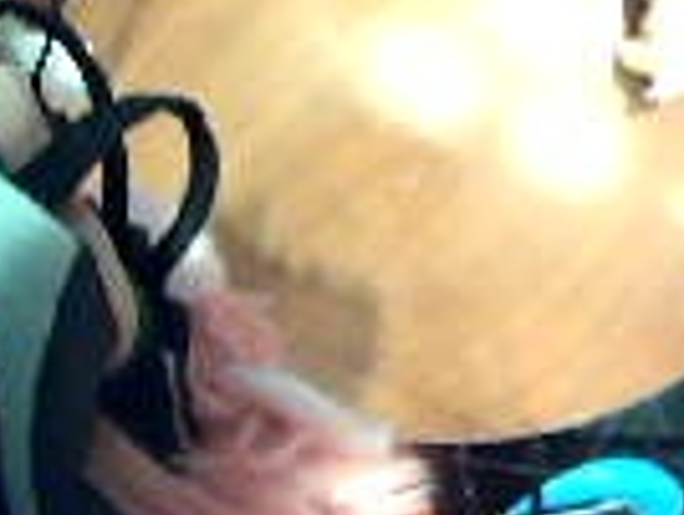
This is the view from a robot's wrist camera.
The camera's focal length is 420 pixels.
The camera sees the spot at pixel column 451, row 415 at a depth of 10.7 inches.
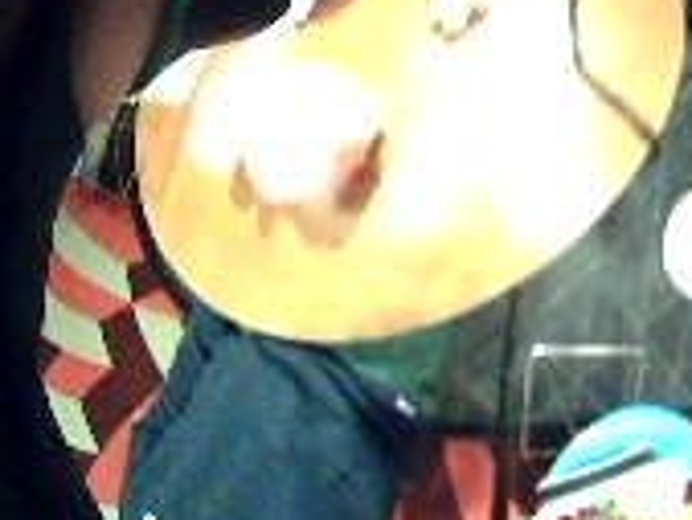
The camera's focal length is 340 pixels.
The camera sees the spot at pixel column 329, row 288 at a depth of 13.3 inches.
